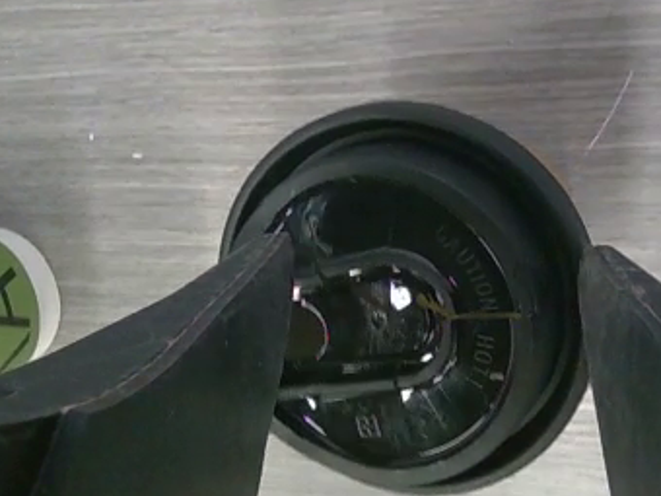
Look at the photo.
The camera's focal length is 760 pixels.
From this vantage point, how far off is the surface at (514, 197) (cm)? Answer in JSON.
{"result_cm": 15.5}
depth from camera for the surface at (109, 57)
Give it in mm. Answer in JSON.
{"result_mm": 299}
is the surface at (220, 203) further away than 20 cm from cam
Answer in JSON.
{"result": true}
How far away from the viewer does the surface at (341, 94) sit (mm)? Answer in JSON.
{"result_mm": 266}
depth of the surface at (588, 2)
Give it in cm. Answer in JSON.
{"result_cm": 22.5}
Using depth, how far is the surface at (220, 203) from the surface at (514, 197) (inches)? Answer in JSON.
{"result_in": 6.3}
